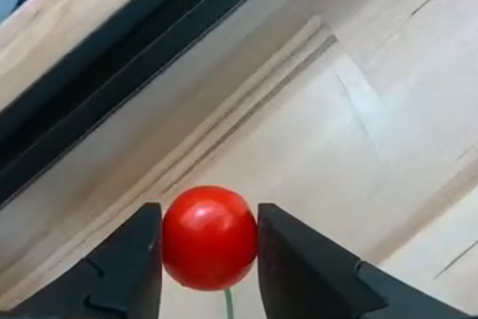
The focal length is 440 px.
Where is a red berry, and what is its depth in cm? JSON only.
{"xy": [210, 226], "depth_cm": 10.0}
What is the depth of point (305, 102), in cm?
13.7
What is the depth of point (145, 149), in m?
0.137
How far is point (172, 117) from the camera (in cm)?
13.6
